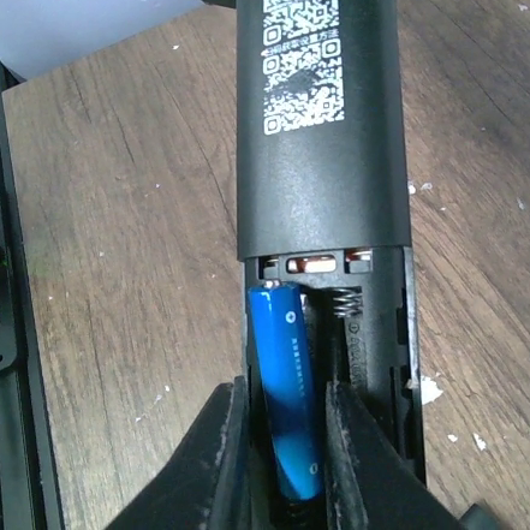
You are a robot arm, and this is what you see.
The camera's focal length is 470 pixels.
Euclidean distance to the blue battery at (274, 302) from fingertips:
1.0 in.
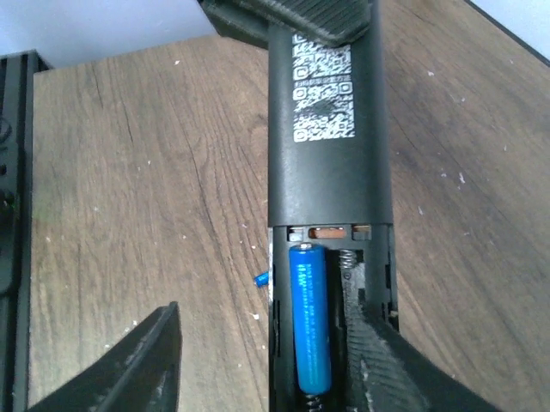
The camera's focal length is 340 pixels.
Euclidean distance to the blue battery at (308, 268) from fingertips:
0.7 in.
